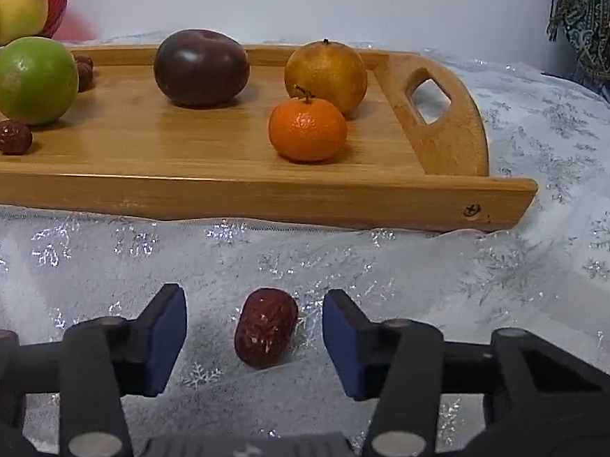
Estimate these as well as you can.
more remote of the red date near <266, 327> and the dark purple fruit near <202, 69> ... dark purple fruit
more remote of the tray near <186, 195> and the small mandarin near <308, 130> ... small mandarin
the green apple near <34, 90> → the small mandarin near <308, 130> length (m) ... 0.170
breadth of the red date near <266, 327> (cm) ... 1.9
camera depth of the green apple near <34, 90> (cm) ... 30.2
